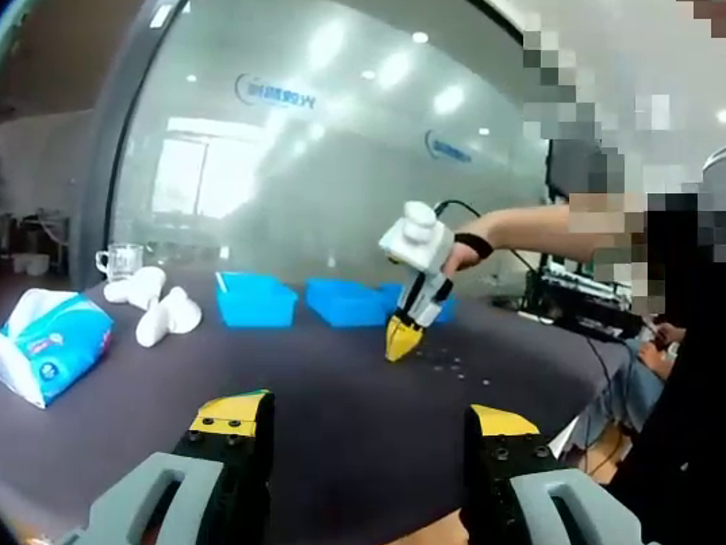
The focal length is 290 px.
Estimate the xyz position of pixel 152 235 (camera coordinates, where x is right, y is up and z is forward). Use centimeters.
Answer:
(-54.8, 9.8, 59.1)

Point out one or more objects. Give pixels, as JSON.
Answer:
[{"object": "glass wall", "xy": [272, 96]}]

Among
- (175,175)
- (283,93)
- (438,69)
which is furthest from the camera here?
(438,69)

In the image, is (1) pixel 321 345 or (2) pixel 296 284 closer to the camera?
(1) pixel 321 345

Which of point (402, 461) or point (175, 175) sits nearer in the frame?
point (402, 461)

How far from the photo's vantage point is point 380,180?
86.5 cm

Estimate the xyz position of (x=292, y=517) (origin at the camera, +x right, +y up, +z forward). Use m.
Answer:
(-0.043, -0.144, 0.119)

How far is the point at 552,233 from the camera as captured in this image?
299mm

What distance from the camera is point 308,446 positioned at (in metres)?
0.189

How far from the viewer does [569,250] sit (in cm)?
29.4

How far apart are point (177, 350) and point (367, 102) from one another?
2.737 ft

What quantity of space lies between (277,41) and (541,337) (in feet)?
3.513

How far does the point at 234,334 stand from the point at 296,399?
0.176m

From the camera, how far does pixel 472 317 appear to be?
695 millimetres

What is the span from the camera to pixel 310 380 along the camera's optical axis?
0.292 m

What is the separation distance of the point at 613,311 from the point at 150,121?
1.448m

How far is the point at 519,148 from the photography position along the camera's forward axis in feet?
3.813

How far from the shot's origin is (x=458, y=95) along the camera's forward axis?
93.6cm
